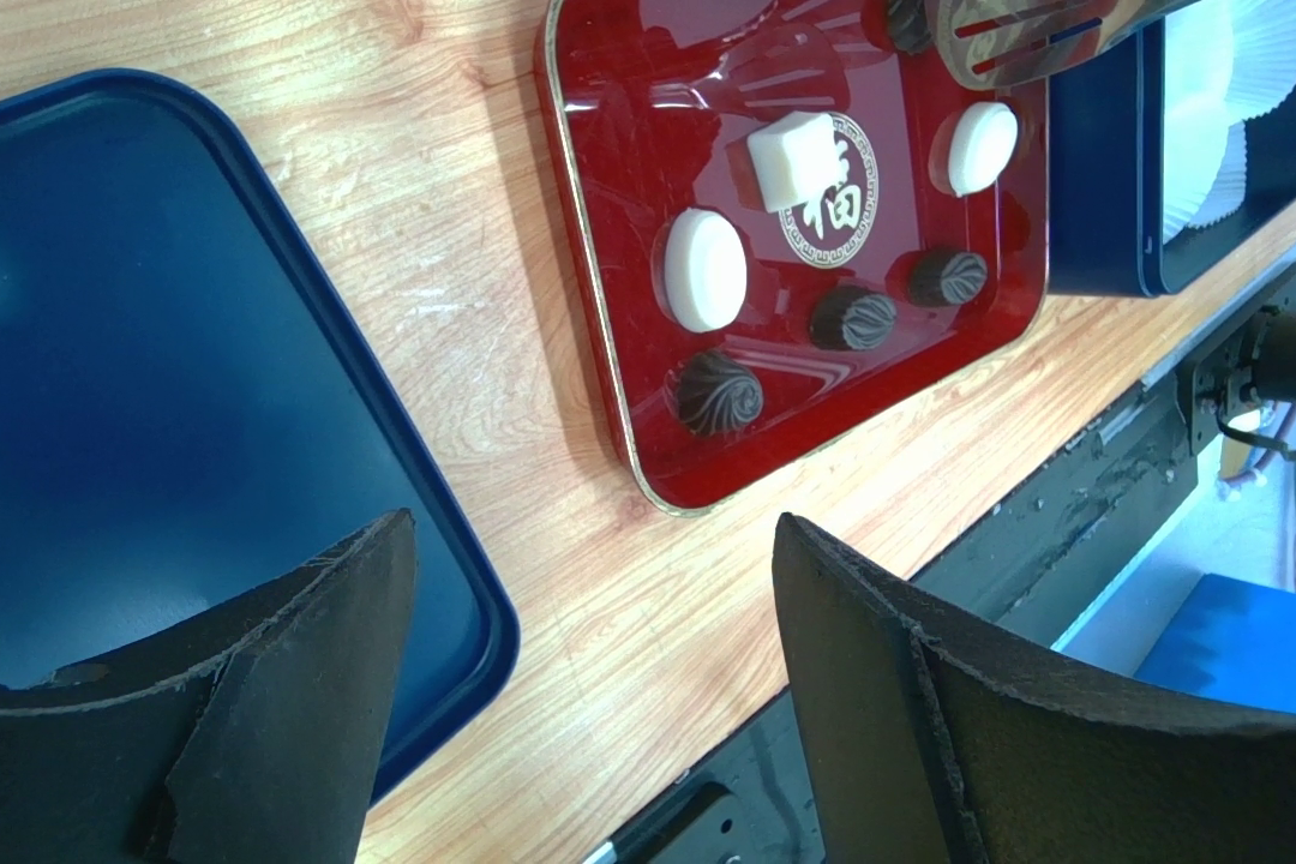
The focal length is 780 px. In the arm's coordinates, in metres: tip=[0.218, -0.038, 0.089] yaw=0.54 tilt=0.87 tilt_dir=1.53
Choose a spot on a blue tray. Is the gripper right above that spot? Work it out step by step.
Blue tray: pixel (114, 424)
Going straight down, the gripper lands at: (439, 462)
Error right in the picture ≈ -0.076 m
Error up in the picture ≈ 0.015 m
Picture right, in the arm's axes = (cos(yaw), sin(yaw)) = (cos(0.54), sin(0.54)) = (0.858, 0.514)
Picture up, in the arm's axes = (-sin(yaw), cos(yaw)) = (-0.514, 0.858)
Move = error right · picture right + error up · picture up = -0.076 · (0.858, 0.514) + 0.015 · (-0.514, 0.858) = (-0.073, -0.026) m
New position = tip + move = (0.218, -0.038) + (-0.073, -0.026) = (0.145, -0.064) m
Distance to move = √((-0.073)² + (-0.026)²) = 0.077 m
Lined up (within 0.02 m)? 0.077 ≥ 0.02, so no
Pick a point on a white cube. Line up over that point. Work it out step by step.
White cube: pixel (792, 148)
Going straight down, the gripper lands at: (439, 462)
Error right in the picture ≈ 0.120 m
Error up in the picture ≈ 0.094 m
Picture right, in the arm's axes = (cos(yaw), sin(yaw)) = (cos(0.54), sin(0.54)) = (0.858, 0.514)
Picture up, in the arm's axes = (-sin(yaw), cos(yaw)) = (-0.514, 0.858)
Move = error right · picture right + error up · picture up = 0.120 · (0.858, 0.514) + 0.094 · (-0.514, 0.858) = (0.055, 0.142) m
New position = tip + move = (0.218, -0.038) + (0.055, 0.142) = (0.273, 0.104) m
Distance to move = √(0.055² + 0.142²) = 0.152 m
Lined up to begin with (within 0.02 m)? 0.152 ≥ 0.02, so no
